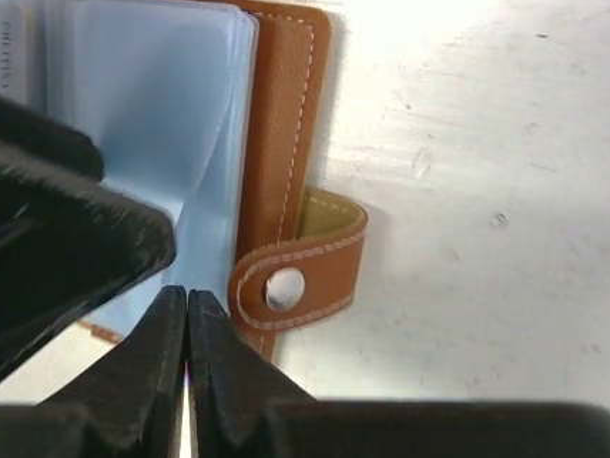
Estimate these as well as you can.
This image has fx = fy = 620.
1. What is the depth value of the surface at (412, 127) (metres)?
0.151 meters
2. Estimate the distance from the camera to the surface at (104, 323). Answer in metres.
0.182 meters
3. For the log: distance between the surface at (104, 323) and the surface at (207, 67) (metres)?
0.087 meters
4. i need the depth for the surface at (476, 273)
Answer in metres.
0.157 meters
